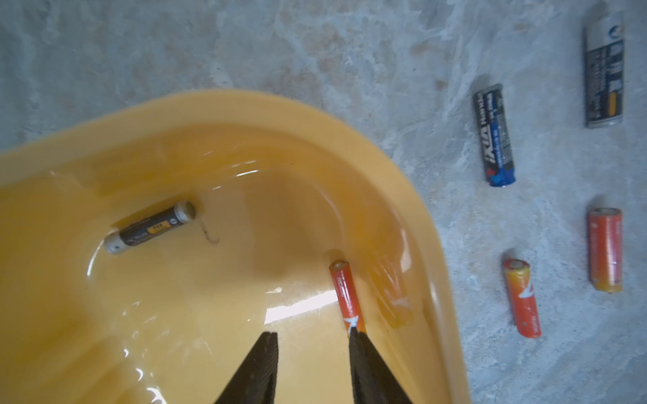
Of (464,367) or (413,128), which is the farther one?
(464,367)

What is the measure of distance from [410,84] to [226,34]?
80mm

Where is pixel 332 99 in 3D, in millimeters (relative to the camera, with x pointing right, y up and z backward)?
(7, 45, -100)

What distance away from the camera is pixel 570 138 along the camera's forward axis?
10.7cm

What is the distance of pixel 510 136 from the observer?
106 millimetres

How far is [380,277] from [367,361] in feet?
0.163

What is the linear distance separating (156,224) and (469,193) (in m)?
0.148

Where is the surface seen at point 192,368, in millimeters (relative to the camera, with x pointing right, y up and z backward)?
(-69, -84, -127)

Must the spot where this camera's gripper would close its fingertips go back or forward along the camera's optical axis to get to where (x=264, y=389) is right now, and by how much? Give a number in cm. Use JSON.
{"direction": "back", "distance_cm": 2.3}

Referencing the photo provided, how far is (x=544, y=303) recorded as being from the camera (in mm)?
128

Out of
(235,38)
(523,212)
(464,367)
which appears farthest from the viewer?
(464,367)

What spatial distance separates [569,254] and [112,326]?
246 millimetres

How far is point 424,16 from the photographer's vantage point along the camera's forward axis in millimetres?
93

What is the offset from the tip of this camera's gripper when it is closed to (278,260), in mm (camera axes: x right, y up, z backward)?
(-19, 26, -19)

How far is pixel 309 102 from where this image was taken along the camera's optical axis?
9.9 cm

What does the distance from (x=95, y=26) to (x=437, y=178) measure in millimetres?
157

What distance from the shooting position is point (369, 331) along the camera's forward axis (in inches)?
4.95

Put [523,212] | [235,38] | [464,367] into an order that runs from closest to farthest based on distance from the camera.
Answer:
[235,38] → [523,212] → [464,367]

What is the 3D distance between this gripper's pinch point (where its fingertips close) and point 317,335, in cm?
3.2

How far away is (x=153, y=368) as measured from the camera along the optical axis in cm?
12.6

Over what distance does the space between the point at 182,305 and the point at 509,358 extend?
19.1 centimetres

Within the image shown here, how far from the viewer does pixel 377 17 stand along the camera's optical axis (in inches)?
3.65

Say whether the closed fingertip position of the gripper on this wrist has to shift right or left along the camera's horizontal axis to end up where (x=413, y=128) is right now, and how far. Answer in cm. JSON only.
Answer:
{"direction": "right", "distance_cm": 4.5}

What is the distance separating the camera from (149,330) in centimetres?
12.0

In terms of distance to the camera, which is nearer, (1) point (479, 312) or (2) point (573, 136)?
(2) point (573, 136)

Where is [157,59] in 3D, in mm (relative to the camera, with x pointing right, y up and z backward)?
(-65, 58, -93)

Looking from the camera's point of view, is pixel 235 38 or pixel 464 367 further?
pixel 464 367
